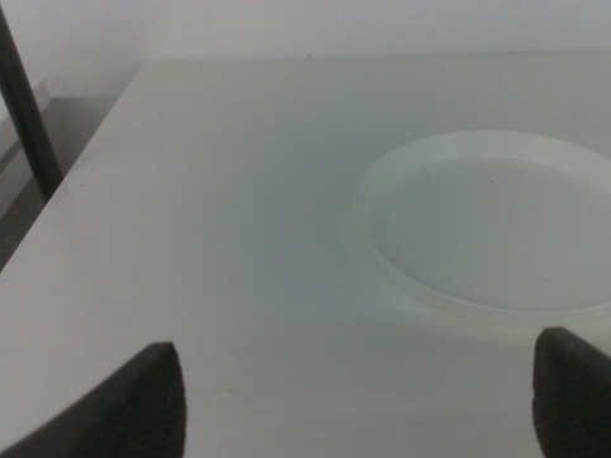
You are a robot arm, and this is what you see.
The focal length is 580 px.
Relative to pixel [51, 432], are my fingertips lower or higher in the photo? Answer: higher
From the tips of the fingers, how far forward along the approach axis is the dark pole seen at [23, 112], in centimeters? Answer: 29.5
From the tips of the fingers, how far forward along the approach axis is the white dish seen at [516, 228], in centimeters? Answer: 24.3
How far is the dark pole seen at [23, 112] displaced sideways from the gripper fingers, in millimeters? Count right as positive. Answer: -221
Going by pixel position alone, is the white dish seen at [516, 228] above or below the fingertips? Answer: above
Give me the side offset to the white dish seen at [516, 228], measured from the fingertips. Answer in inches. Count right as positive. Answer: 4.2
